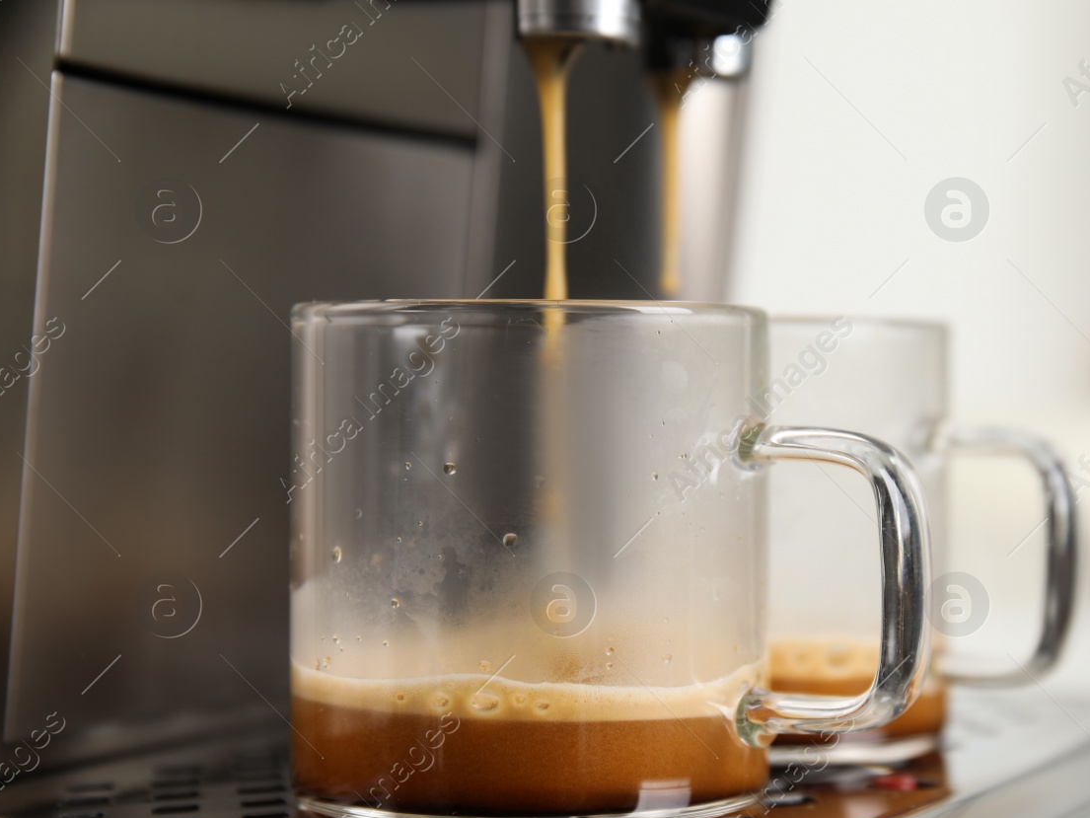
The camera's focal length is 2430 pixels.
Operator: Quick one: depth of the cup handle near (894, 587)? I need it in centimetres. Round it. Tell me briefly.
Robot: 34 centimetres or so.
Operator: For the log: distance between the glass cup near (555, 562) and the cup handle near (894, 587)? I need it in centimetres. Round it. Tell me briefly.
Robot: Estimated: 5 centimetres.
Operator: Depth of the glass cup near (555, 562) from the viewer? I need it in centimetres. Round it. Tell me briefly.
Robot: Approximately 33 centimetres.
